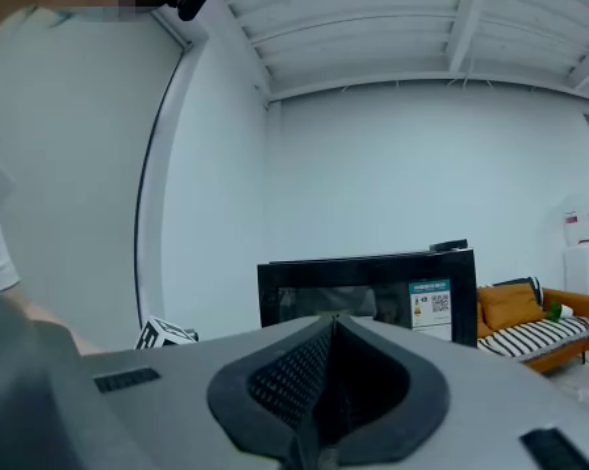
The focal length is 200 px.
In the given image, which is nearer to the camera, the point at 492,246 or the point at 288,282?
the point at 288,282

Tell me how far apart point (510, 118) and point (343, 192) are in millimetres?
2015

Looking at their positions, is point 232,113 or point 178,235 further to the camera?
point 232,113

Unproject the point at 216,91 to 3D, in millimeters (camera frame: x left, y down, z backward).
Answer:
(618, -1016, -1240)

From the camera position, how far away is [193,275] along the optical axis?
1089mm

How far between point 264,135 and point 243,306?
5.313 ft

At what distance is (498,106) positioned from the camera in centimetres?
111.2

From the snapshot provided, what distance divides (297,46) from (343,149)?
1.12 meters

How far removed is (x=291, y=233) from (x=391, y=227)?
909 mm

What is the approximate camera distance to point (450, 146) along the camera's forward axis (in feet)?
4.42

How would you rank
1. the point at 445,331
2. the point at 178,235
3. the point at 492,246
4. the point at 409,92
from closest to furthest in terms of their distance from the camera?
the point at 445,331 → the point at 178,235 → the point at 492,246 → the point at 409,92

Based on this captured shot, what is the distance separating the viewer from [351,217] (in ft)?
5.48

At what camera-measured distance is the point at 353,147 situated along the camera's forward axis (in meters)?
1.70

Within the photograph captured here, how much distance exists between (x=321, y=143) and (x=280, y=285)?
1.79 meters

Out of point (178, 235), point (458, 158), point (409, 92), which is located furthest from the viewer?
point (409, 92)

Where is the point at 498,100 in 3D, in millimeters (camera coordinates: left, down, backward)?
(-2093, -1446, -1105)

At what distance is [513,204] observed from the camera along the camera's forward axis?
3.571 ft

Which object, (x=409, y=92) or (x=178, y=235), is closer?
(x=178, y=235)

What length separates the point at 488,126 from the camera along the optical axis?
118.0cm

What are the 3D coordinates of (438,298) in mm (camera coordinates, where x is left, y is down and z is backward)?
(-219, 106, -252)

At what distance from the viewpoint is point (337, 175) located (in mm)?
1743

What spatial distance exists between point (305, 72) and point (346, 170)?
121.0 cm

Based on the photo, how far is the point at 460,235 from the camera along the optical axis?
129.7cm
